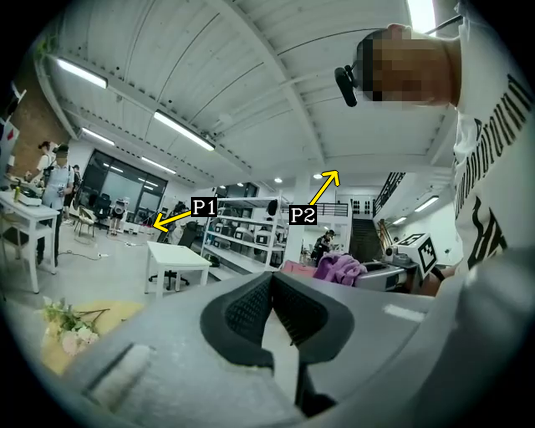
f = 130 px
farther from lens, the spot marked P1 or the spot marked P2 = the spot marked P1
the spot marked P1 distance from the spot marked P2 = 6.39 m
